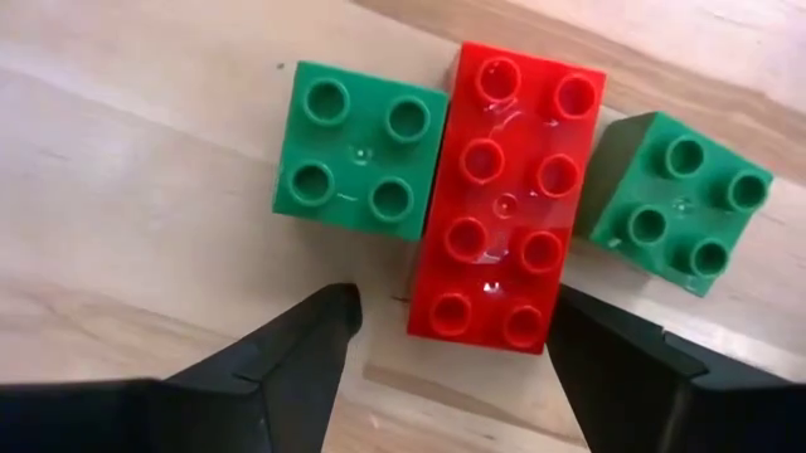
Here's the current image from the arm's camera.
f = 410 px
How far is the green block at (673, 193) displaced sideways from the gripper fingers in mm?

Right: 48 millimeters

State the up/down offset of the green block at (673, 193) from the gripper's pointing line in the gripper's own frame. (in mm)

Up: 31 millimeters

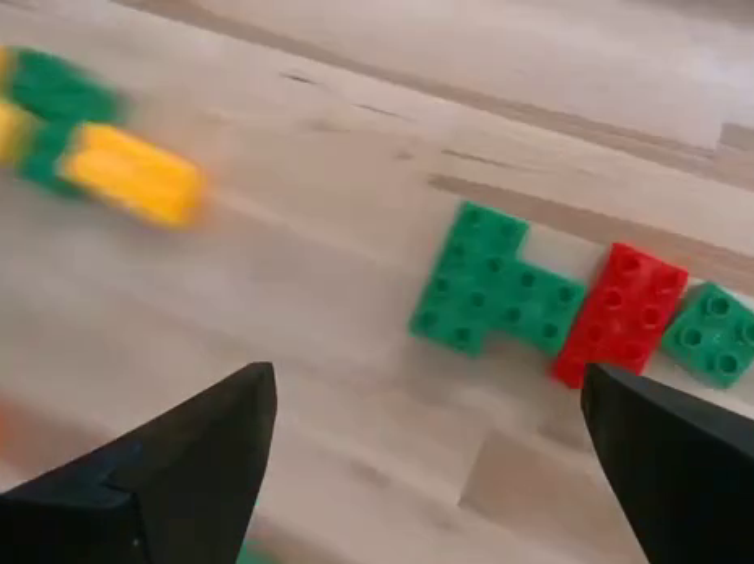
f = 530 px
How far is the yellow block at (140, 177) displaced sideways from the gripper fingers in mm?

Left: 137 millimeters

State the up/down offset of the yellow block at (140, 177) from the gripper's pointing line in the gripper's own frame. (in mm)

Up: 16 millimeters

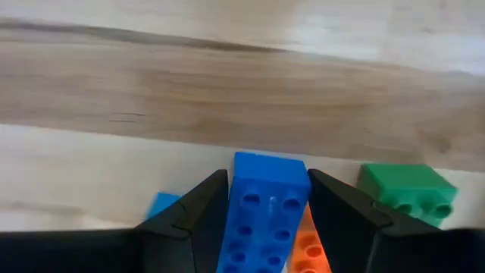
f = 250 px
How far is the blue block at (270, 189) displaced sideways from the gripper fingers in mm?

Left: 2 millimeters

